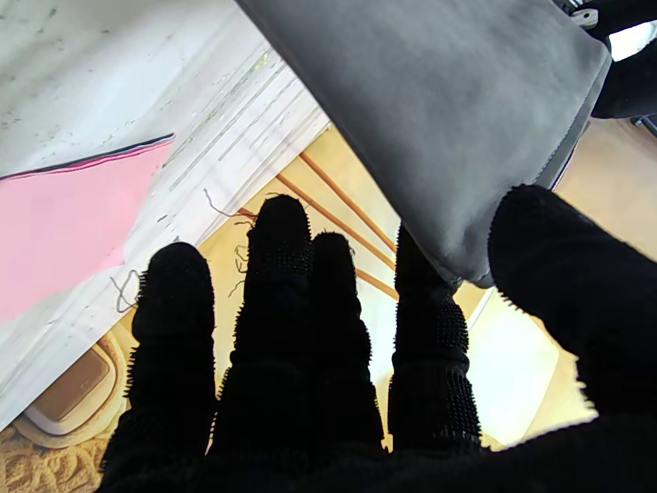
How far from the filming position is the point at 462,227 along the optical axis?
112 mm

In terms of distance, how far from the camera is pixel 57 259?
24.7 cm

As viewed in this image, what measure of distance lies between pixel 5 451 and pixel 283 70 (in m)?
0.53

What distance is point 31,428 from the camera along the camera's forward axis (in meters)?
0.45

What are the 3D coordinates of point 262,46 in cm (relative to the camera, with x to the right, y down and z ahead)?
(-4.6, -14.0, 26.2)

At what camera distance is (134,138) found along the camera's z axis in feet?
0.73

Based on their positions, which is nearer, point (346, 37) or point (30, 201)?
point (346, 37)

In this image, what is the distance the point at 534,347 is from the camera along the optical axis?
613 mm

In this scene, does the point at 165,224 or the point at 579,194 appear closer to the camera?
the point at 165,224

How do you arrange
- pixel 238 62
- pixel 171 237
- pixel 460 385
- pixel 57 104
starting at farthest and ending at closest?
pixel 171 237
pixel 238 62
pixel 57 104
pixel 460 385

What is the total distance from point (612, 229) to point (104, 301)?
92.1 centimetres

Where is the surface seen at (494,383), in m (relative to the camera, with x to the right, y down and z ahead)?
(0.256, 0.212, 0.571)

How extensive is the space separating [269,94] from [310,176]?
11.84 inches

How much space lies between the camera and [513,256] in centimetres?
7.1

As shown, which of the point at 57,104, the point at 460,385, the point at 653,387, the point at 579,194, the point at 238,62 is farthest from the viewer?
the point at 579,194

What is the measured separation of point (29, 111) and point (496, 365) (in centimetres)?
62.6

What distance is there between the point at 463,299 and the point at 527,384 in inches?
6.49

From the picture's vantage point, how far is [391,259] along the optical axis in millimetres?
603

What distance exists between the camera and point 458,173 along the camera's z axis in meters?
0.11

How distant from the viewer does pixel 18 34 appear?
0.405 feet

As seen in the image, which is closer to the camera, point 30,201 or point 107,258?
point 30,201

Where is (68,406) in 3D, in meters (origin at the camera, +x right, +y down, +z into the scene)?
(-0.318, 0.195, 0.459)

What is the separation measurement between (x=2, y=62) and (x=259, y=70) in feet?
0.60
